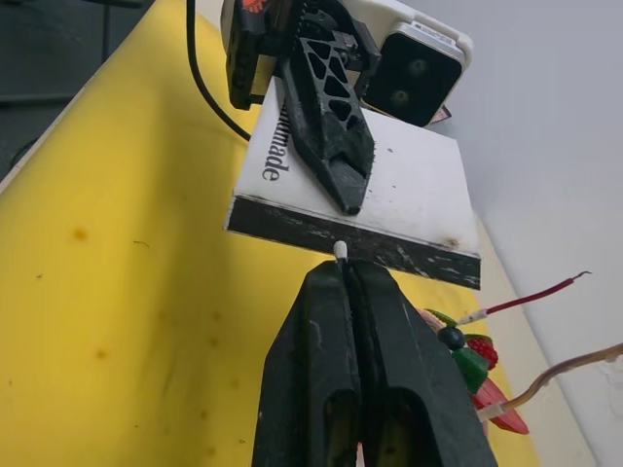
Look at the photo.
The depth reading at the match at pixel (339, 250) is 105 mm.
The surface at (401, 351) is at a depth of 64 mm.
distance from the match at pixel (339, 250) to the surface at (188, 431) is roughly 116 mm
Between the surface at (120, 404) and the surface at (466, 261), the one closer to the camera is the surface at (466, 261).
